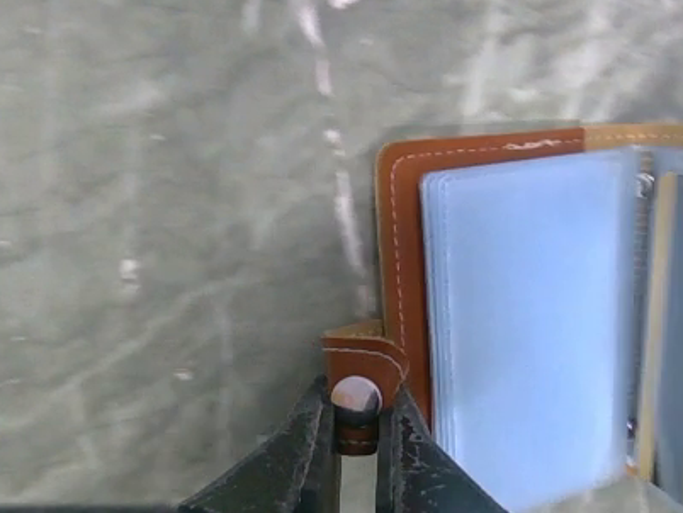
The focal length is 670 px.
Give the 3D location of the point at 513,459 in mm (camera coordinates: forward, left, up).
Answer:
(166, -45, -53)

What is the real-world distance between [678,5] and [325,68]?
0.099 metres

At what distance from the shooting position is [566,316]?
162 mm

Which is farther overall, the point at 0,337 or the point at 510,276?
the point at 510,276

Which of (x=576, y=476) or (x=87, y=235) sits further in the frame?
(x=576, y=476)

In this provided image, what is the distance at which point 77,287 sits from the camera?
0.450 ft

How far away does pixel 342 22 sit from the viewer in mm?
145

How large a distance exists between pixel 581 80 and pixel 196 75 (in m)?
0.094

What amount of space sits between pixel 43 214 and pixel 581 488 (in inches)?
5.88

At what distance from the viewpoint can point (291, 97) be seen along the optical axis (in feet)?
0.473

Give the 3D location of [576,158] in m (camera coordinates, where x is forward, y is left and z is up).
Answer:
(0.157, -0.056, 0.023)

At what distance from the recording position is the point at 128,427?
14.6 centimetres

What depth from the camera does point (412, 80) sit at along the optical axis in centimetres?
15.2

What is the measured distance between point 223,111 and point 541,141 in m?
0.074

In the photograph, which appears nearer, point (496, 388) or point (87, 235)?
point (87, 235)

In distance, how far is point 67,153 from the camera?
13.2cm

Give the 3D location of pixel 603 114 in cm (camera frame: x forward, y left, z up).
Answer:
(17.1, -6.8, 3.7)

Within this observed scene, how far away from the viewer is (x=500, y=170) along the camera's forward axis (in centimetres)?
15.2

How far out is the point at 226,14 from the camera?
0.137m

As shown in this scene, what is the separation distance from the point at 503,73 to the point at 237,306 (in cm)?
8.3

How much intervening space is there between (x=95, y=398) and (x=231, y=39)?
0.079m
